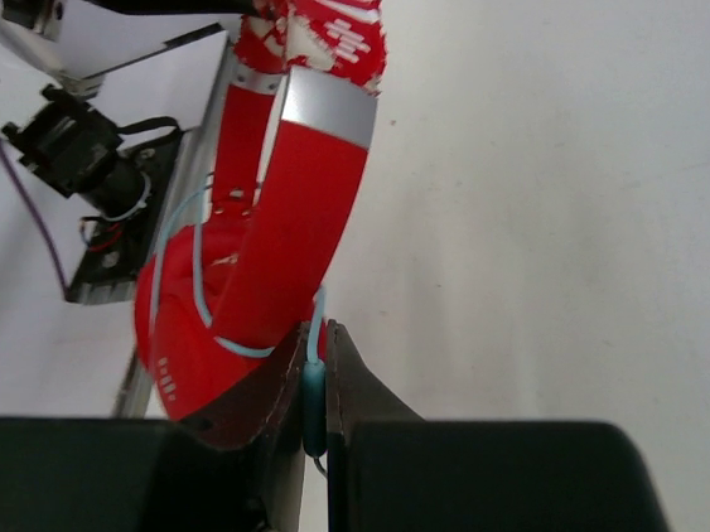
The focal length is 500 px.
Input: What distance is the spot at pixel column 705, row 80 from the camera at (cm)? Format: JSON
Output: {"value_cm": 37.8}
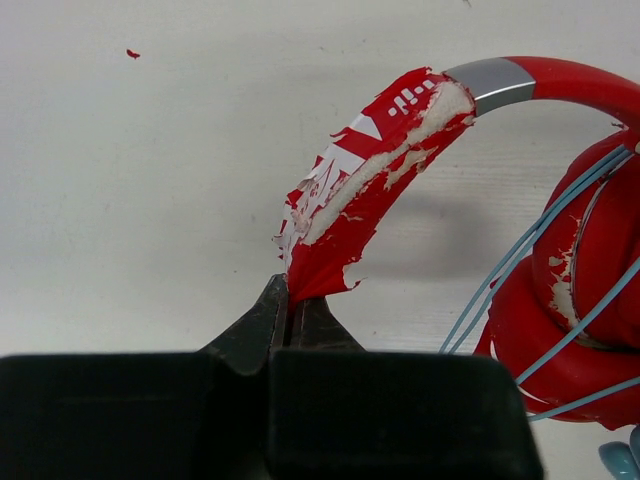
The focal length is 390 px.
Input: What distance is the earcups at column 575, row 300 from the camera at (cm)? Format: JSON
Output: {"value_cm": 14.6}
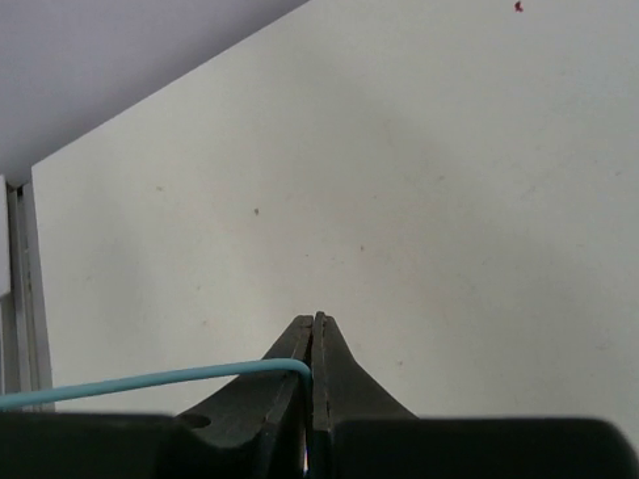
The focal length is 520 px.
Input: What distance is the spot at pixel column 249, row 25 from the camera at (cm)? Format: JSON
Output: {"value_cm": 62.1}
